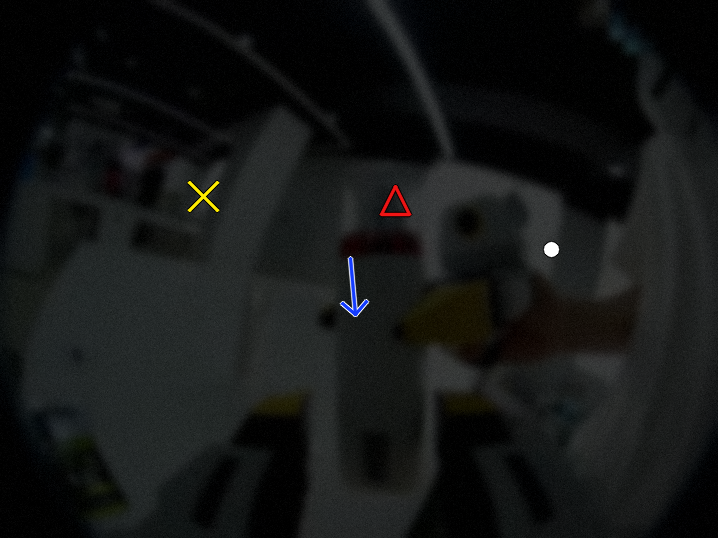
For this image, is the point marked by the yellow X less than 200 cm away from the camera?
no

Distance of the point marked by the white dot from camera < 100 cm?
no

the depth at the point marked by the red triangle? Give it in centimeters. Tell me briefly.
I'd say 10 cm.

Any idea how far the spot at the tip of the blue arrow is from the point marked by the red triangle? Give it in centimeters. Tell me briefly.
Approximately 5 cm.

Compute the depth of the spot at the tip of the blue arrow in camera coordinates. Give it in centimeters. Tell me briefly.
Roughly 9 cm.

